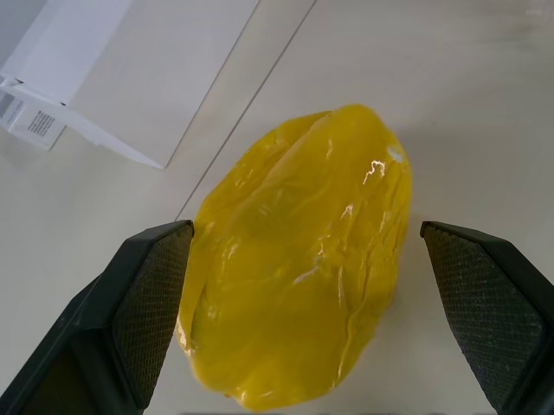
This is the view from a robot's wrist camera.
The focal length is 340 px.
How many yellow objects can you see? There is one yellow object.
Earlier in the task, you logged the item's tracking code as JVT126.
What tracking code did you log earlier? JVT126
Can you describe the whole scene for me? I'm looking at a pale surface with a thin dark line running across it. A glossy, wrinkled yellow object sits between my two black gripper fingers, and there is a white box in the upper left with a small printed label near it.
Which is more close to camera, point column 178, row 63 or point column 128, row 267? point column 128, row 267
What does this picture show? A shiny, lumpy yellow object lies on a pale surface between your dark gripper fingers, with a white box nearby.
